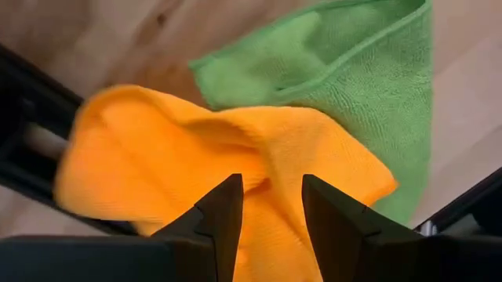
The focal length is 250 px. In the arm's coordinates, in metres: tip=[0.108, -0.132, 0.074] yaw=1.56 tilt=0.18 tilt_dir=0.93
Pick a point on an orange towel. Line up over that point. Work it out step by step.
Orange towel: pixel (220, 165)
Going straight down, the gripper lands at: (247, 113)
Offset right in the image ≈ -0.024 m
Offset up in the image ≈ -0.016 m
Image right, in the arm's axes = (cos(yaw), sin(yaw)) = (cos(1.56), sin(1.56)) = (0.011, 1.000)
Image up, in the arm's axes = (-sin(yaw), cos(yaw)) = (-1.000, 0.011)
Move = offset right × image right + offset up × image up = -0.024 × (0.011, 1.000) + (-0.016) × (-1.000, 0.011) = (0.016, -0.024) m
Goal = tip + move = (0.108, -0.132) + (0.016, -0.024) = (0.124, -0.156) m
Distance to move = √(0.016² + (-0.024)²) = 0.029 m
Lined up before moving (within 0.02 m)? 0.029 ≥ 0.02, so no
